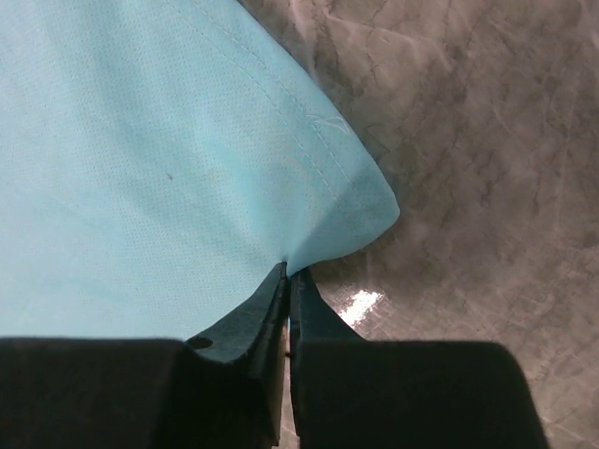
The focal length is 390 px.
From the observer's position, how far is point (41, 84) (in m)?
0.15

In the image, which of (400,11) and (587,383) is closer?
(400,11)

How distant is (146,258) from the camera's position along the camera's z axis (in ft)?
0.55

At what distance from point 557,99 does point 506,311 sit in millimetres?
71

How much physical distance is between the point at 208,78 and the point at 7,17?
0.08 m

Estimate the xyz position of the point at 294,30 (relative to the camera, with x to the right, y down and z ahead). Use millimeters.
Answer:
(-2, -61, 120)

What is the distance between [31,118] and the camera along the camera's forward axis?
0.513 ft

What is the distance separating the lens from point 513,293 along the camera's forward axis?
0.13 meters

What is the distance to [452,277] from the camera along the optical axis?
0.13m

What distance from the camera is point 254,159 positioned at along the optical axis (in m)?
0.13

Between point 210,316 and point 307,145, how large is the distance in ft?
0.29

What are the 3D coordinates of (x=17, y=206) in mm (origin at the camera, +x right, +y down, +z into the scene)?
(-131, -8, 179)

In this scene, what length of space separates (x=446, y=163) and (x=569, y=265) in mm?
52

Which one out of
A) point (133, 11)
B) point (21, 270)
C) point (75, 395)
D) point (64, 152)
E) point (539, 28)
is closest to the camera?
point (75, 395)

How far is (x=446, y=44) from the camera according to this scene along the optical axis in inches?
4.30

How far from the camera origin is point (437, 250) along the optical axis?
13.2 centimetres

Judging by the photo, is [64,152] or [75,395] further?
[64,152]

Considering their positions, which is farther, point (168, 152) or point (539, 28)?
point (168, 152)

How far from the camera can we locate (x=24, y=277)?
0.20 metres

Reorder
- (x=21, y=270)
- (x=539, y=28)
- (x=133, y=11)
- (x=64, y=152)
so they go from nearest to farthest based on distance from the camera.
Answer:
1. (x=539, y=28)
2. (x=133, y=11)
3. (x=64, y=152)
4. (x=21, y=270)

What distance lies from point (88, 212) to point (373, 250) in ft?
0.40

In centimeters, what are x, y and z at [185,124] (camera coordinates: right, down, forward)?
(-4.1, -3.6, 13.8)

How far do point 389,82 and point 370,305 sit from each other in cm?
8.1
